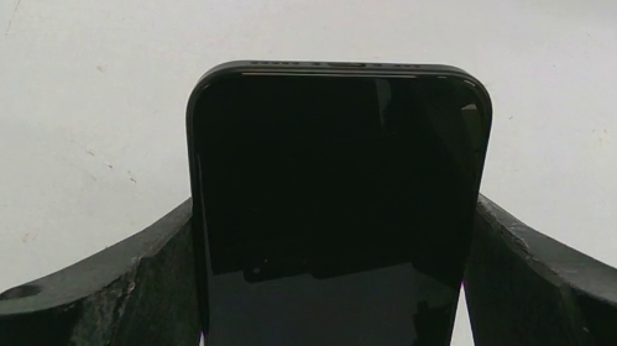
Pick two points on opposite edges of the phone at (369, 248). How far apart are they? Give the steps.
Actual size ≈ 7.1 cm
Edge pixels: (197, 248), (468, 248)
Apparent size = 468 - 197 = 271 px
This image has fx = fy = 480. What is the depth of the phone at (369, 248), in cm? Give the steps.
Depth = focal length * actual size / apparent size = 480 * 7.1 / 271 = 12.6 cm
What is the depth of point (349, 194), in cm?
12.1
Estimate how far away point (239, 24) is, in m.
0.307
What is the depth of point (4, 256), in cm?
26.6
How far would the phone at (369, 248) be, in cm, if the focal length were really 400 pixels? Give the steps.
Depth = focal length * actual size / apparent size = 400 * 7.1 / 271 = 10.5 cm
